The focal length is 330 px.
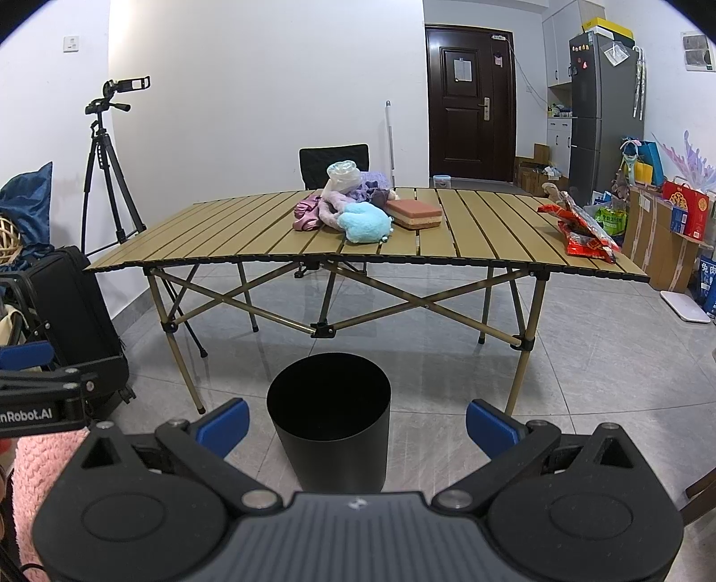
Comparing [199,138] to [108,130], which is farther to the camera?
[199,138]

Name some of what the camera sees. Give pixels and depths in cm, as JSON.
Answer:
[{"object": "brick-like block", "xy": [414, 214], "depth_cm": 55.1}, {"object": "red snack bag", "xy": [582, 240], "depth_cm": 46.1}]

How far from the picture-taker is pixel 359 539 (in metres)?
0.046

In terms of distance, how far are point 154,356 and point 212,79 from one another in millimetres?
1956

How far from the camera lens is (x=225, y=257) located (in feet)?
1.726

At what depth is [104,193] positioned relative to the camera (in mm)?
1012

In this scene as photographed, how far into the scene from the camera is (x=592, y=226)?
44.4cm

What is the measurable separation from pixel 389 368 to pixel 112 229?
4.256 ft

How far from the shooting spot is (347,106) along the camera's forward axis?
176.7 centimetres

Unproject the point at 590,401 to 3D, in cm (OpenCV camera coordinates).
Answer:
(69.7, 23.4, 81.2)

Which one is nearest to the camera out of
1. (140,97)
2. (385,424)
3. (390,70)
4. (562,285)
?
(385,424)

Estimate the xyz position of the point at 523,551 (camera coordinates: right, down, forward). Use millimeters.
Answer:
(26, 36, 39)

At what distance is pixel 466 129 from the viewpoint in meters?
3.530

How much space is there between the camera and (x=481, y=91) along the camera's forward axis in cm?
321.4

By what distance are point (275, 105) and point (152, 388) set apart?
1865 millimetres

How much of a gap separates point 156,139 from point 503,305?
2705mm

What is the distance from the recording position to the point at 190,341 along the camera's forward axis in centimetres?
119.5

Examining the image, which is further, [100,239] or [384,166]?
[384,166]
